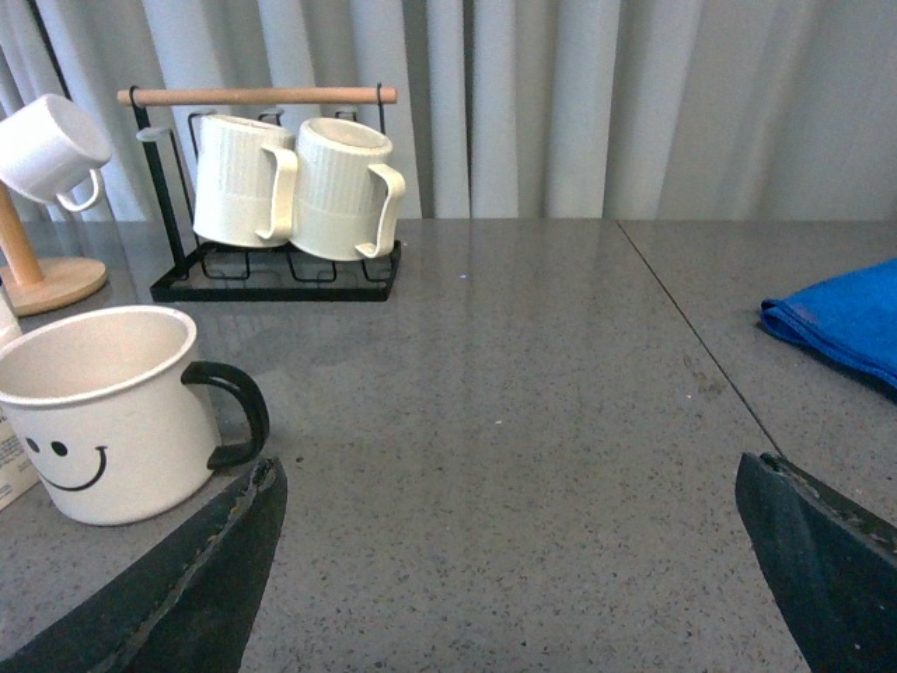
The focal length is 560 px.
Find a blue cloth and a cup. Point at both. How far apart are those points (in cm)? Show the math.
Blue cloth: at (841, 321), depth ≈ 42.4 cm
Cup: at (105, 414), depth ≈ 25.2 cm
Offset in the image plane ≈ 46.0 cm
Depth offset = 42.4 − 25.2 = 17.2 cm
Total distance = √(offset in the image plane² + depth offset²) = √(46.0² + 17.2²) = 49.1 cm
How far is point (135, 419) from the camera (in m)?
0.262
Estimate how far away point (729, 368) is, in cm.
41.7
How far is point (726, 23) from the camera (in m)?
0.639
